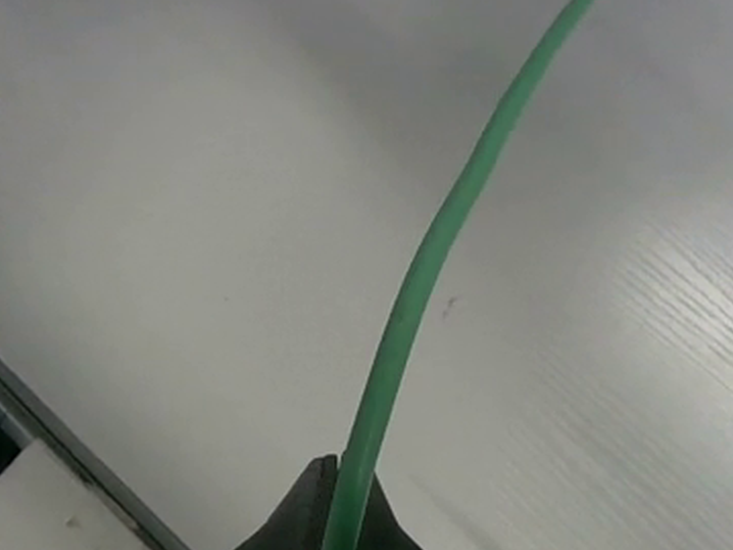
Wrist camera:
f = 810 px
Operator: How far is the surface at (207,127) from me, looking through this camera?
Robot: About 447 millimetres.
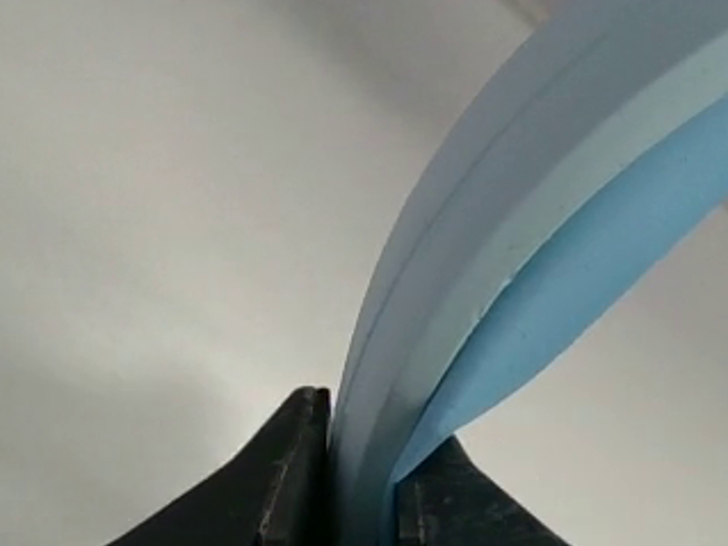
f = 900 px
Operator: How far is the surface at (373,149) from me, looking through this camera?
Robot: About 434 millimetres.
